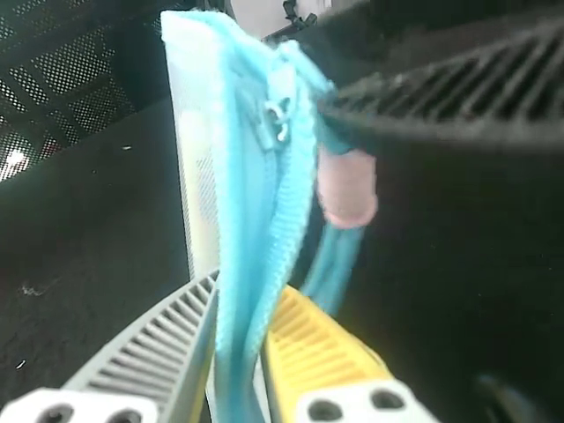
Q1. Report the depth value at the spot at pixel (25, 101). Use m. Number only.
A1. 0.466

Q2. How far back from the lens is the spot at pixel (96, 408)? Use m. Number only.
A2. 0.068

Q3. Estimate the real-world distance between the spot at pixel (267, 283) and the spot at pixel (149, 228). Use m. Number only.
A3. 0.288

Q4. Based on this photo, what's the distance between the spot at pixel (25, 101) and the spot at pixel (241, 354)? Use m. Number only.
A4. 0.480

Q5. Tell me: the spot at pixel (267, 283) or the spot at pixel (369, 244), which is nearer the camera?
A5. spot at pixel (267, 283)

